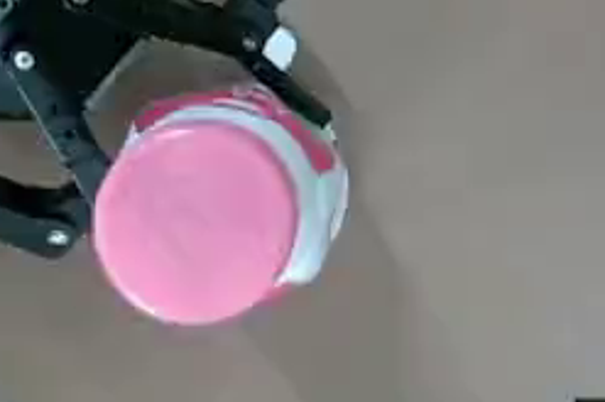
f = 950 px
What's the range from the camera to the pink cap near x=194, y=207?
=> 18.6 cm
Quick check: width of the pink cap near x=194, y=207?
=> 4.0 cm
